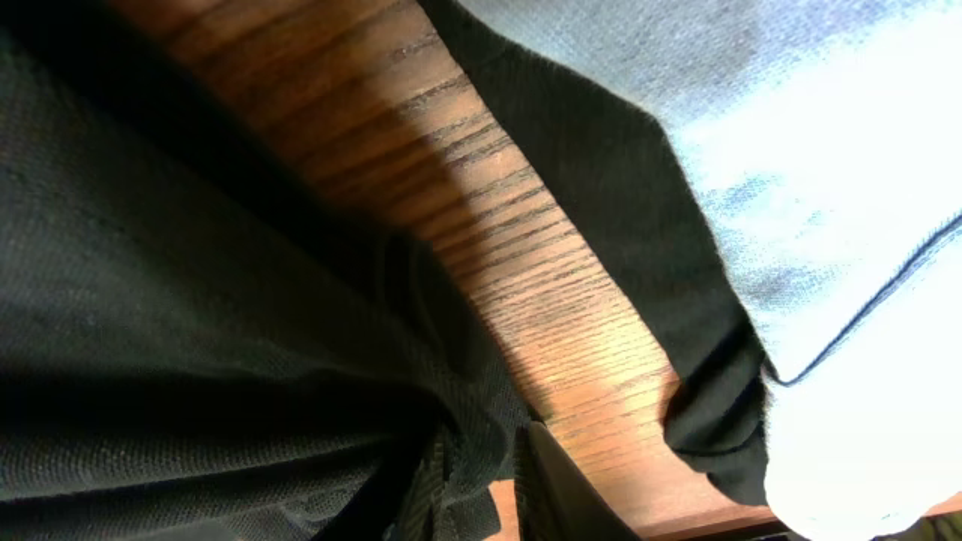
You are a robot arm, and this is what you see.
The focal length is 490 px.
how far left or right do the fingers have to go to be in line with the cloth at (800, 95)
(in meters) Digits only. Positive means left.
-0.040
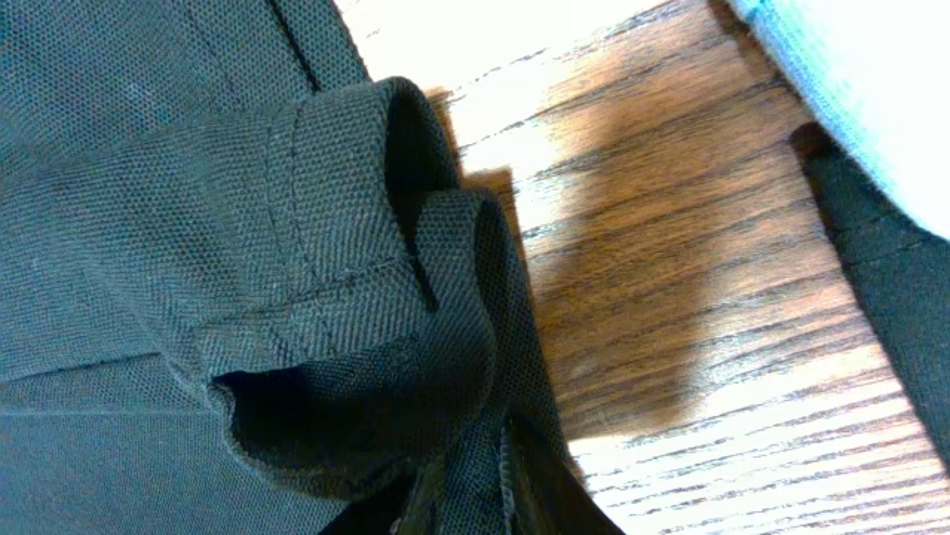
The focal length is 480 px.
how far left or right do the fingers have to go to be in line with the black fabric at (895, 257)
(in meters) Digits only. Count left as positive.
-0.064
